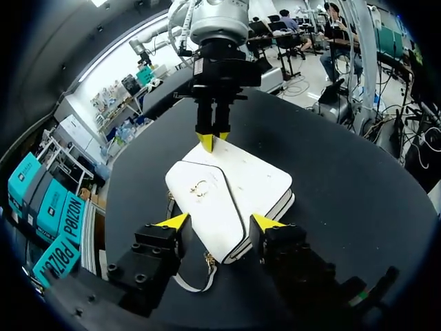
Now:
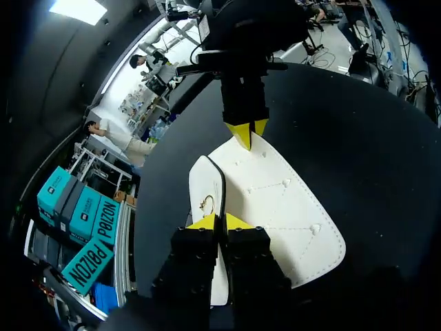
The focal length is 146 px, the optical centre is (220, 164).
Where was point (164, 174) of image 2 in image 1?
[137, 176]
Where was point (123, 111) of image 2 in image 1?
[94, 105]
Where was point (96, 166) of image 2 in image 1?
[60, 159]
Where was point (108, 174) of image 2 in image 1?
[71, 169]
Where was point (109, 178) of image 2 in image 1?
[72, 174]
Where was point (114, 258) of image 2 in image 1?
[81, 259]
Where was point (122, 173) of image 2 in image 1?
[84, 170]
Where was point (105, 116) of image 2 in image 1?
[76, 106]
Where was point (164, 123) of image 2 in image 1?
[131, 125]
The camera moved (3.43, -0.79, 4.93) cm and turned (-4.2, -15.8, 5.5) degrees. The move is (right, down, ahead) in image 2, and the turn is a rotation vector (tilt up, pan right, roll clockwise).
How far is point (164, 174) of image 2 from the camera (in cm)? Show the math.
In image 1: (137, 176)
Lens distortion: too large to triangulate
Depth by eye ≈ 45.1 cm
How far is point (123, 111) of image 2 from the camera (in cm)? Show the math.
In image 1: (94, 105)
Lens distortion: too large to triangulate
Depth by eye ≈ 378.2 cm
